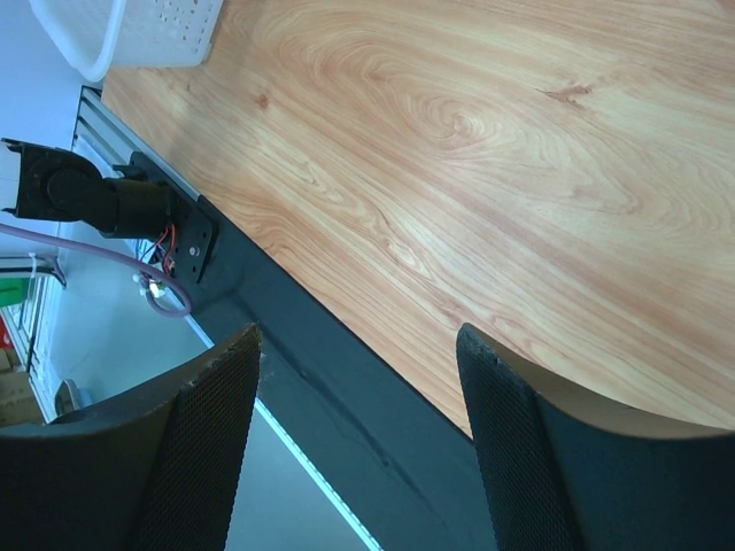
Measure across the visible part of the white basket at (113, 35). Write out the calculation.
Real size ≈ 14.3 cm
Opposite edges: (53, 40), (209, 40)
Apparent size = 209 − 53 = 156 px
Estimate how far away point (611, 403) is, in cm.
8.2
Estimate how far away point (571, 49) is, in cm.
23.4
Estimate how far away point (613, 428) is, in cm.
6.4
